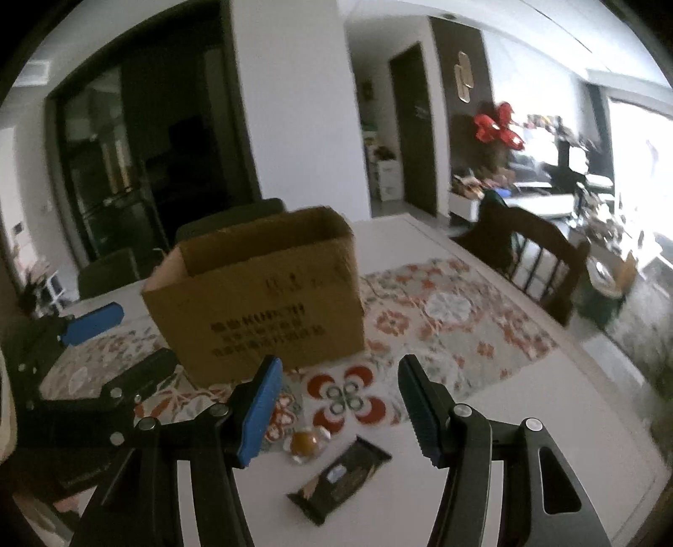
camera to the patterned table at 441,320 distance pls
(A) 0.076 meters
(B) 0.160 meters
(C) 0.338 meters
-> (C) 0.338 meters
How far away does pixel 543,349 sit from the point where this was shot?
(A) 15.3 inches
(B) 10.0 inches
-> (B) 10.0 inches
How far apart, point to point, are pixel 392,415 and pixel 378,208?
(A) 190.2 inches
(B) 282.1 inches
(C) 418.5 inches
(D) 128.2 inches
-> (D) 128.2 inches
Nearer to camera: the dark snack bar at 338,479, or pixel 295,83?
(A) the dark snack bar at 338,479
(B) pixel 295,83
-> (A) the dark snack bar at 338,479
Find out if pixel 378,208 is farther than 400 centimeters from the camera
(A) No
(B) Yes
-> (A) No
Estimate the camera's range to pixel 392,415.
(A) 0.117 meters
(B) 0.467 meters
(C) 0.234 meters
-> (C) 0.234 meters
